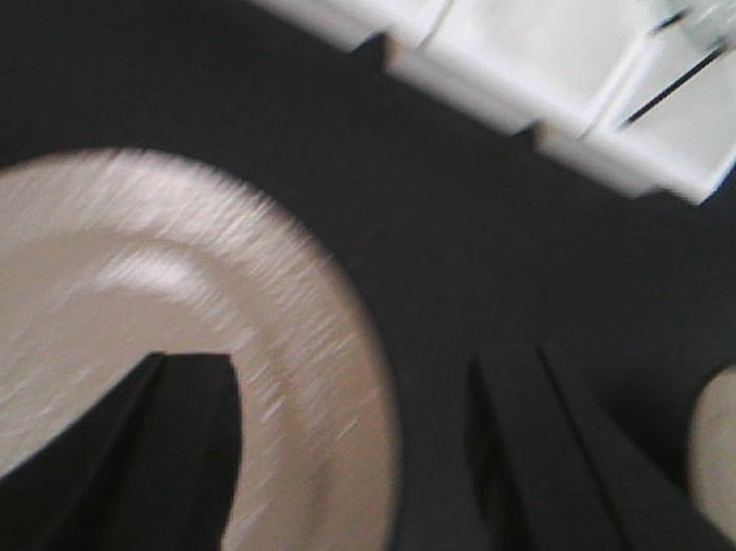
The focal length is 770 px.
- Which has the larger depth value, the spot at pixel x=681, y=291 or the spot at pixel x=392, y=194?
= spot at pixel x=681, y=291
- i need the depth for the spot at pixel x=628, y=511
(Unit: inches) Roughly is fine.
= 3
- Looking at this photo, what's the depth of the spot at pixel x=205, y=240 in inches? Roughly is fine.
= 14
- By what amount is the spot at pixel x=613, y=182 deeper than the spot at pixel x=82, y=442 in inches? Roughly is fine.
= 23
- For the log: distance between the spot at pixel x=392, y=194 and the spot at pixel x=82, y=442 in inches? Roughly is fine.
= 16
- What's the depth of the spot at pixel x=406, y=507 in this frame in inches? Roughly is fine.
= 17
